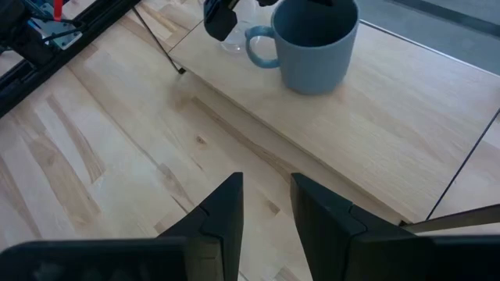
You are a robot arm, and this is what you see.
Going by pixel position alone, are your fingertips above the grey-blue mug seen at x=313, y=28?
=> No.
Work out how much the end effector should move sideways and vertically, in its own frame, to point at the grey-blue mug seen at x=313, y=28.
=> 6.2 centimetres right, then 7.3 centimetres up.
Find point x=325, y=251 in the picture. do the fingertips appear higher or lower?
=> Higher.
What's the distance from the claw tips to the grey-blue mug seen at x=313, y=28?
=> Roughly 24.0 centimetres.
